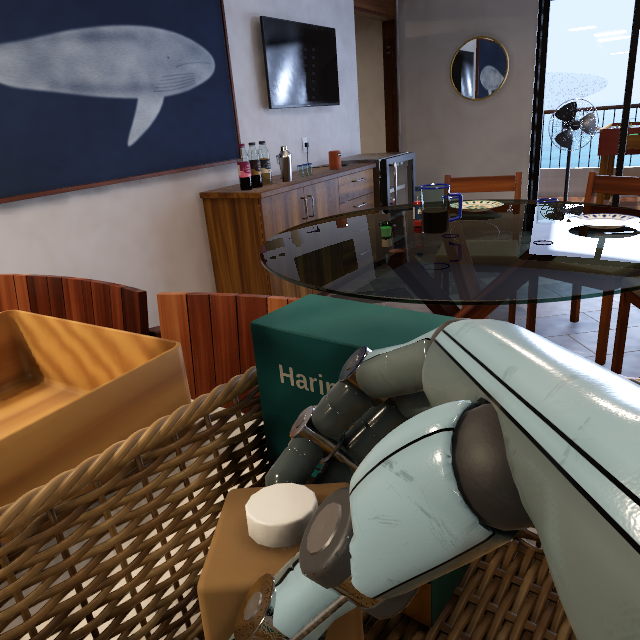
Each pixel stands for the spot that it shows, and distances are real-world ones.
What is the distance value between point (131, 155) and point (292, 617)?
9.705 feet

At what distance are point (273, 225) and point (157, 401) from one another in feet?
9.18

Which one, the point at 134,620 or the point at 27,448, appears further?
the point at 27,448

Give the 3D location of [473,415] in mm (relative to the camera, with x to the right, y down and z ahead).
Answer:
(31, 19, 107)

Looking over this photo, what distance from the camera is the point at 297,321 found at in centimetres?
29.2

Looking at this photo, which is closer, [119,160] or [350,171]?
[119,160]

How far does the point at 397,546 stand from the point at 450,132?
5.76 meters

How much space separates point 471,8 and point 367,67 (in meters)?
1.14

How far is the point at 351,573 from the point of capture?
0.12m

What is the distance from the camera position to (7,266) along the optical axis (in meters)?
2.33

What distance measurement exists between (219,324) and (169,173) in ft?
7.78

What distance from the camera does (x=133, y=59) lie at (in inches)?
106.83

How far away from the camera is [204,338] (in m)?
0.88

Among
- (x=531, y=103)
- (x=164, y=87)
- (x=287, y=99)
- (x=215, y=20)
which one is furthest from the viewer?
(x=531, y=103)

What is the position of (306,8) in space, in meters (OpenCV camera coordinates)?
(-0.100, -2.297, 3.958)

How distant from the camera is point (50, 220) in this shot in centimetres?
247.2

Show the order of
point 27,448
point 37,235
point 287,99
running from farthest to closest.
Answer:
point 287,99
point 37,235
point 27,448

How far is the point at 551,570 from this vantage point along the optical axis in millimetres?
76

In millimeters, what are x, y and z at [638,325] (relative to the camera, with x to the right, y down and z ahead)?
(1781, 31, 3002)

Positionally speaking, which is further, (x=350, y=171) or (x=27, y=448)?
(x=350, y=171)

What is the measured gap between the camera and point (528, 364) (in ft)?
0.34

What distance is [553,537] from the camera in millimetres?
74

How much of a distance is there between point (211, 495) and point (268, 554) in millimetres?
153
